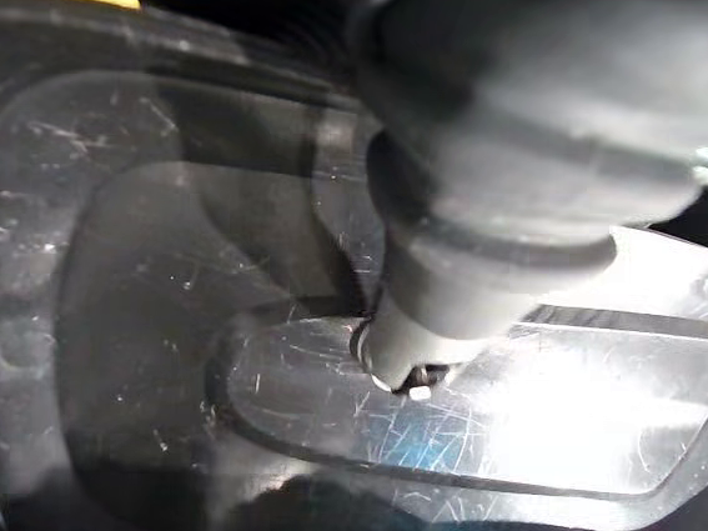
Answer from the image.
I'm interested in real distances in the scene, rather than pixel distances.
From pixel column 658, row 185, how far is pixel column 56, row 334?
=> Approximately 16.7 cm.
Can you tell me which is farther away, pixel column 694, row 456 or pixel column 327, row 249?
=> Pixel column 694, row 456.
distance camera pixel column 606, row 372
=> Approximately 12.5 cm.
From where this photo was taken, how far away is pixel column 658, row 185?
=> Approximately 5.0 cm.
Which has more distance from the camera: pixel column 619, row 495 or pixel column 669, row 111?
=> Pixel column 619, row 495.
